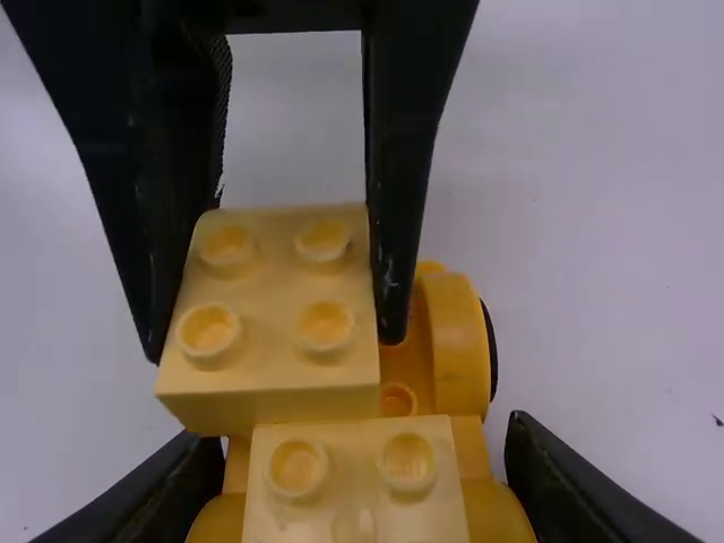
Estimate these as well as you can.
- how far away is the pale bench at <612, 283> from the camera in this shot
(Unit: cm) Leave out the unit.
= 13.8
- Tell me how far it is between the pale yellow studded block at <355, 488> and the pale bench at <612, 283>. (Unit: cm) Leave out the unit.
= 11.2
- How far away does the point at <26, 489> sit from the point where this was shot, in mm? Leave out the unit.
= 104
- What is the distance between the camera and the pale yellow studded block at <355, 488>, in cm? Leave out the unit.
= 6.4
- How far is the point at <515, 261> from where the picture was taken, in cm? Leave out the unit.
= 14.4
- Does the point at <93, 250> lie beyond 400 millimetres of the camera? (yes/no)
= no
